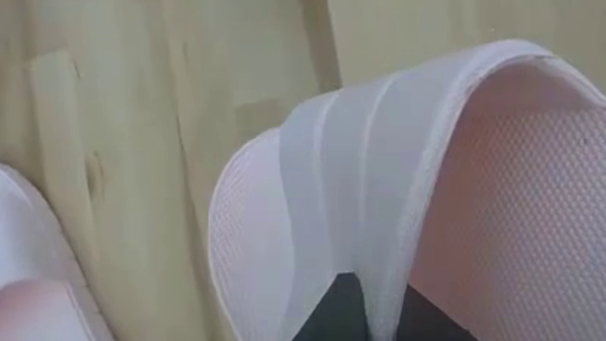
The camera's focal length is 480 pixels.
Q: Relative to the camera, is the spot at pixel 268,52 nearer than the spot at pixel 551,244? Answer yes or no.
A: no
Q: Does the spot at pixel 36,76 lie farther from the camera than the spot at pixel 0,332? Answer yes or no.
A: yes
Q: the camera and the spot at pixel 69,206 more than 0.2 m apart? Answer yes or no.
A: yes
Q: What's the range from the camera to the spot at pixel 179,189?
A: 0.383 m
